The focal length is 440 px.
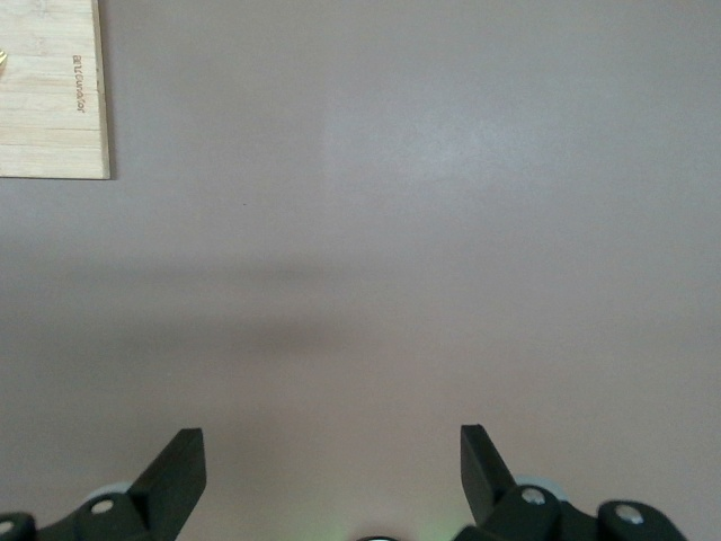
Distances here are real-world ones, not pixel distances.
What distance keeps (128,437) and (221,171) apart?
43.4cm

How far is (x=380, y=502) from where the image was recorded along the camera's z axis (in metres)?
0.679

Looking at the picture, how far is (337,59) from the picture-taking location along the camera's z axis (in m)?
0.569

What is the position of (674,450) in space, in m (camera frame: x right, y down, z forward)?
(0.471, 0.270, 0.654)

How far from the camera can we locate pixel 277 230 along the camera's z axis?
609 millimetres

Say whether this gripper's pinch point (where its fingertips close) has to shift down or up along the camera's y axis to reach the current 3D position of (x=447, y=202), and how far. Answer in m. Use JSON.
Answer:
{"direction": "up", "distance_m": 0.156}

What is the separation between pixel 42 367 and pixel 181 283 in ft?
0.849

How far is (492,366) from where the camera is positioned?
0.637m

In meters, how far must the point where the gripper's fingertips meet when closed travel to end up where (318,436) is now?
0.536

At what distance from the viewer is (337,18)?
560 mm

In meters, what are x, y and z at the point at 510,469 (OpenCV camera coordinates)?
(0.226, 0.303, 0.665)

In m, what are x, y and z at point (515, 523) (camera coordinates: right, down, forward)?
(0.034, 0.056, 0.097)

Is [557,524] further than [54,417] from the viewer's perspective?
No

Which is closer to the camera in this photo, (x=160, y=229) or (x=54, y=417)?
(x=160, y=229)

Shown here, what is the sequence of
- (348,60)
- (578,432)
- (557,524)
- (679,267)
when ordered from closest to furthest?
1. (557,524)
2. (348,60)
3. (679,267)
4. (578,432)

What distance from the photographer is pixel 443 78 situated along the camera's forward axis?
570 mm

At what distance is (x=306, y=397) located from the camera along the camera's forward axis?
651 mm

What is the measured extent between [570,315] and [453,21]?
0.429 metres

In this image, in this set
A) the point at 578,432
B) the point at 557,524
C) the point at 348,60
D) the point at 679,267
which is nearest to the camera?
the point at 557,524

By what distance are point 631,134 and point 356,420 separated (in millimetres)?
555

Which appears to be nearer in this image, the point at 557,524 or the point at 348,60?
the point at 557,524

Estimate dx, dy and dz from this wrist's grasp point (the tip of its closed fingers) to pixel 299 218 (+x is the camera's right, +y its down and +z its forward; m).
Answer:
(-0.078, -0.135, 0.442)

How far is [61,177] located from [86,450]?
416 millimetres

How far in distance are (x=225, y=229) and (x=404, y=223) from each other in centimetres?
25.0

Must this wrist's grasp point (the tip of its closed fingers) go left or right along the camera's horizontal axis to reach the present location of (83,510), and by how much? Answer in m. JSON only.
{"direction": "left", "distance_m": 0.056}

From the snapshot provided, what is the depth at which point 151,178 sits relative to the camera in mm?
600

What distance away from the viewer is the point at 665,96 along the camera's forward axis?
1.865 feet
